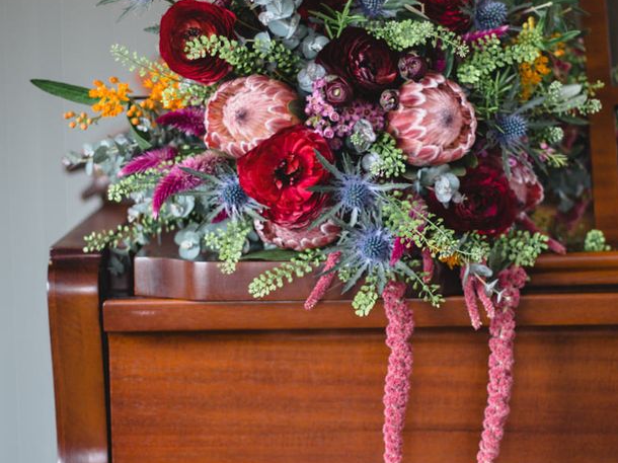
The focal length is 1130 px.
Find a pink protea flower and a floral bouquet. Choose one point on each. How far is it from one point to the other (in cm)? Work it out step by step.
Pink protea flower: at (247, 113), depth ~ 93.6 cm
Floral bouquet: at (353, 92), depth ~ 94.7 cm
Difference across the image ~ 9.0 cm
Depth difference = 94.7 - 93.6 = 1.1 cm
Total distance = sqrt(difference across the image**2 + depth difference**2) = sqrt(9.0**2 + 1.1**2) = 9.1 cm
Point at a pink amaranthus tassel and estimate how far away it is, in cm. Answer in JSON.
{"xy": [498, 372], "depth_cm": 95.7}
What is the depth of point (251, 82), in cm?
95.6
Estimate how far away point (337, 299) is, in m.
0.976
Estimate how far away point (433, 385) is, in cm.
99.9
